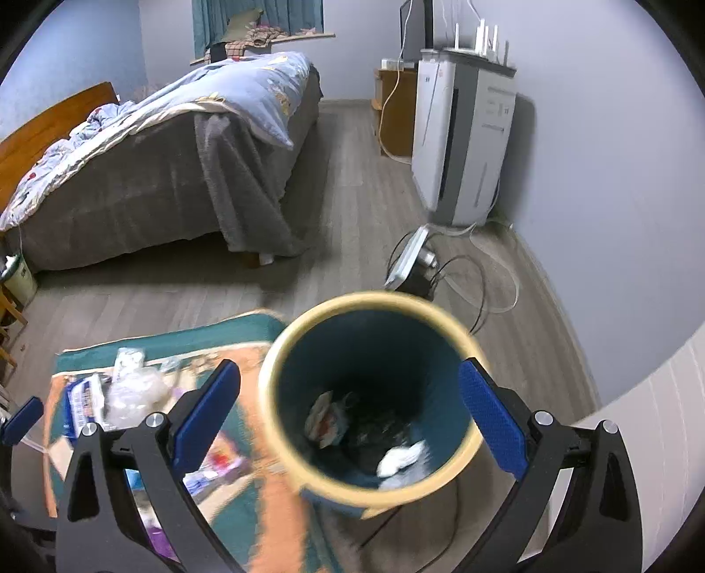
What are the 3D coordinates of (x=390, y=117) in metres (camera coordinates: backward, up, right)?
(-1.180, 0.872, 0.213)

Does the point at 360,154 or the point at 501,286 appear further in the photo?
the point at 360,154

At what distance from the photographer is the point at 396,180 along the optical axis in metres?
1.153

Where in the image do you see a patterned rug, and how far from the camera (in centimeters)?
[247,353], 32.9 centimeters

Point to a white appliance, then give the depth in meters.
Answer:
(458,132), 0.662 meters

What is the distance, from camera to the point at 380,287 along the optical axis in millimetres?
725

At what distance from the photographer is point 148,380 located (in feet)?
0.891

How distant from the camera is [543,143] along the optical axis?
1.781 feet

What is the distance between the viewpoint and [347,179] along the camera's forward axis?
1.164m

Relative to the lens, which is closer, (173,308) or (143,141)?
(143,141)

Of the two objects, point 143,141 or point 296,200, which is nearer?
point 143,141

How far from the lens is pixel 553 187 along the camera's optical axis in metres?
0.548

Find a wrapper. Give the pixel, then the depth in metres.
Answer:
[326, 419], 0.424 metres

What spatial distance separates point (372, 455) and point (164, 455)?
1.486 ft

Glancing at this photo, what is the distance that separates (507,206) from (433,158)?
31.8cm

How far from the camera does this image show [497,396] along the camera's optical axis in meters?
0.078

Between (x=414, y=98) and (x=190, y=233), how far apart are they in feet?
3.900

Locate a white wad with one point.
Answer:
(403,456)

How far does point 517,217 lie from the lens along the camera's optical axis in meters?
0.765

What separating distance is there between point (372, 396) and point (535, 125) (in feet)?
2.836

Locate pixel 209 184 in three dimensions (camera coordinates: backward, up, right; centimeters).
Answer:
(-52.0, 23.3, -31.4)
